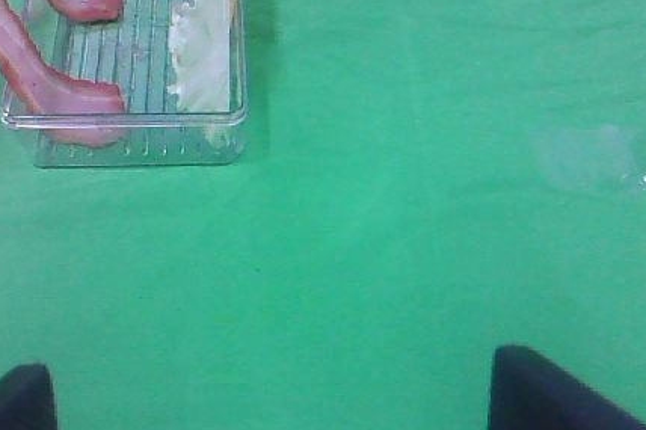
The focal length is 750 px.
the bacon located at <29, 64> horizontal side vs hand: Left
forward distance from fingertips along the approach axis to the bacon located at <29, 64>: 0.330 meters
